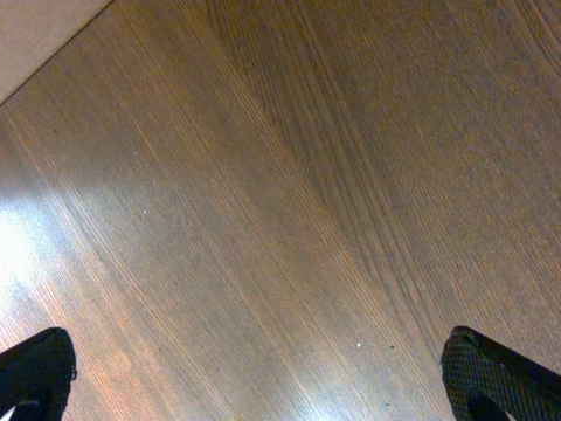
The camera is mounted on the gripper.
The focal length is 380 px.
If I'm looking through this camera, how far away is the point at x=490, y=96 in centimeters? Leave out the unit. -> 26.5
what is distance between the point at x=397, y=60 and the point at x=490, y=96
Answer in centimeters. Leave out the unit. -> 6.7
Which is nearer to us in this shot, the point at x=469, y=158 or the point at x=63, y=277? -> point at x=469, y=158
Work out how far the point at x=397, y=60 is from the camera's viewpoint. Answer in centimeters. Leave out the unit. -> 27.1
Give me the range from the camera to the point at x=285, y=30. Answer in centimeters. Leave out the unit. -> 28.1
